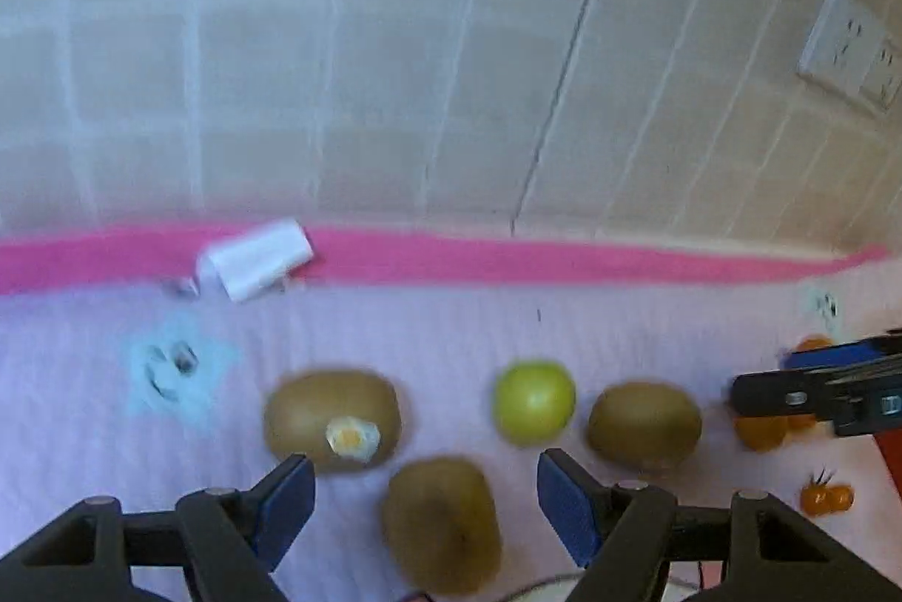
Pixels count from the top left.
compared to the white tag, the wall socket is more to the right in this shot.
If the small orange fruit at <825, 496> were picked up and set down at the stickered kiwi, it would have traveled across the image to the left.
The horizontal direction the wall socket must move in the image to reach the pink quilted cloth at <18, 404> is left.
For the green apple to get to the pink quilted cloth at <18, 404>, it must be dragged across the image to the left.
